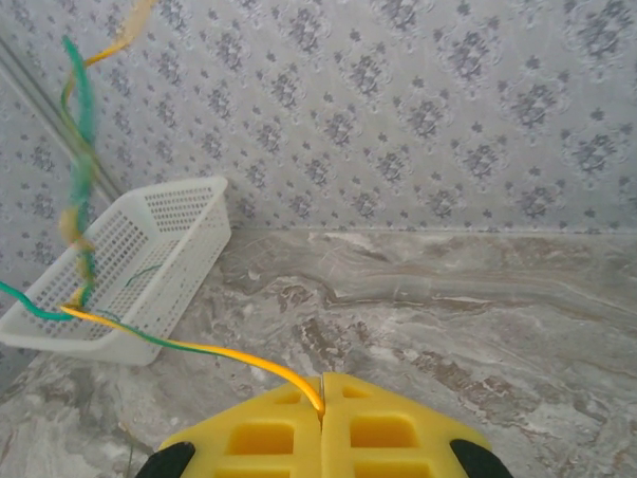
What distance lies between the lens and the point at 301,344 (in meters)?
0.513

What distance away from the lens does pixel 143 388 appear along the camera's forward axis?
0.548 m

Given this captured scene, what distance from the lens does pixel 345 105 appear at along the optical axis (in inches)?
20.52

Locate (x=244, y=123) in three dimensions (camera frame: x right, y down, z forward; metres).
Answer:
(-0.109, -0.170, 0.606)

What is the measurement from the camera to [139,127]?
70.7 cm

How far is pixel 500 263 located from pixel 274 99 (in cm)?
36.1

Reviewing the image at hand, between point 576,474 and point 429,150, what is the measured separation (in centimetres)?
36.1

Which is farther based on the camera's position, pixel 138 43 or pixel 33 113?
pixel 33 113

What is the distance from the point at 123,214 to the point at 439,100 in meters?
0.610

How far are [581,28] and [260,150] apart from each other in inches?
16.64

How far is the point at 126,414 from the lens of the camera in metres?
0.525

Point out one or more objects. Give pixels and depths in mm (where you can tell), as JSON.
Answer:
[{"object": "yellow cable", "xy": [220, 352]}, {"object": "white basket", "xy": [135, 271], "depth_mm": 765}]

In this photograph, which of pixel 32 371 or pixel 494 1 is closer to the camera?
pixel 494 1

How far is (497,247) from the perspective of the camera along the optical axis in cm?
52.2

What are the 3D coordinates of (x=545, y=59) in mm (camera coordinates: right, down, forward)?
(221, -175, 400)

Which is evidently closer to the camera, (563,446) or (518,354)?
(563,446)

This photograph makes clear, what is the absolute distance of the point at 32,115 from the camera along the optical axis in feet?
2.399

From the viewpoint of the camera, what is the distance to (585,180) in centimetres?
46.7
